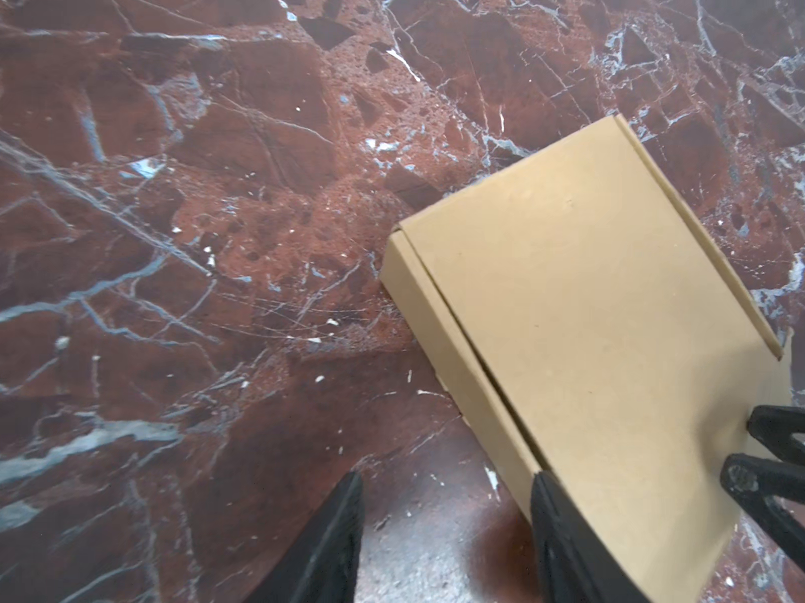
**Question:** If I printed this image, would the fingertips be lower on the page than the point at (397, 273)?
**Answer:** Yes.

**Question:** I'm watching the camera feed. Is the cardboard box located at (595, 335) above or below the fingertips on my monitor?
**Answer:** The cardboard box located at (595, 335) appears above the fingertips in the frame.

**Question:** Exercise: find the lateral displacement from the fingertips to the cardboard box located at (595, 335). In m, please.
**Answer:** My estimate is 0.064 m to the right.

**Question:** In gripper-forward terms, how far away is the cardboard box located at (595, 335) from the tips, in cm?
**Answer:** About 6.2 cm, forward only.

